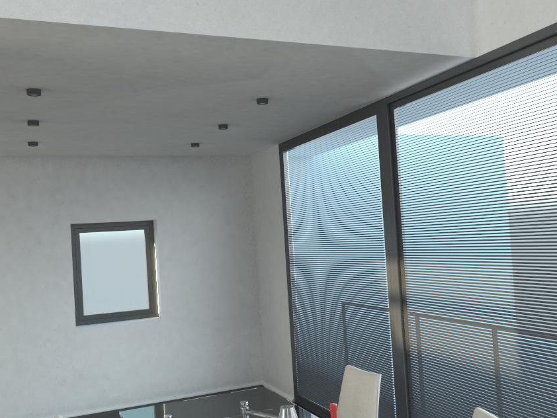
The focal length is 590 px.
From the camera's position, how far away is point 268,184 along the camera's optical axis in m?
6.49

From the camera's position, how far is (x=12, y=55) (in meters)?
2.94

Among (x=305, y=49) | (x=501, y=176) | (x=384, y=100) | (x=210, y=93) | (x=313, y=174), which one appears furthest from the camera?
(x=313, y=174)

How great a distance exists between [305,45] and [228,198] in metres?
3.98

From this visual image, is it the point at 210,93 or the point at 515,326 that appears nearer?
the point at 515,326

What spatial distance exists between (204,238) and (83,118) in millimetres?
2605

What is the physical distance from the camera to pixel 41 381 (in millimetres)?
5987

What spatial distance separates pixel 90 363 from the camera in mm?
6183

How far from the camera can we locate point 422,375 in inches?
158

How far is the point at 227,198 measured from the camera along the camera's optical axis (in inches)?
271

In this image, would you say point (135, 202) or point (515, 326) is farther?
point (135, 202)

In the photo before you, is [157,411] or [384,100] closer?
[157,411]

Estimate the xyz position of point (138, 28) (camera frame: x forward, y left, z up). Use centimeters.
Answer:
(269, 63, 82)

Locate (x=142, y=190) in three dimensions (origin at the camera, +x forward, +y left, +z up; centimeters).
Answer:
(651, 150, 20)

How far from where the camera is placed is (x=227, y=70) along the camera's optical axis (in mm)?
3411

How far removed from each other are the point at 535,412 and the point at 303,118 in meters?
2.85

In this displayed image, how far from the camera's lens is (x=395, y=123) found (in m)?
4.26

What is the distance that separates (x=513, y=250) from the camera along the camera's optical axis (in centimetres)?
326

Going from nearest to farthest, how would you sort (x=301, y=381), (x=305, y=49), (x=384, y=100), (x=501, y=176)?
(x=305, y=49), (x=501, y=176), (x=384, y=100), (x=301, y=381)

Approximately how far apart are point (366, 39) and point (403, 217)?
150 centimetres

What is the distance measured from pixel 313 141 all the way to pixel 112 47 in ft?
9.24

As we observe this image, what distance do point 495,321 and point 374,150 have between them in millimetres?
1671

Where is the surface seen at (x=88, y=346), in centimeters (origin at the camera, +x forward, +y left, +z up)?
(619, 199, -145)
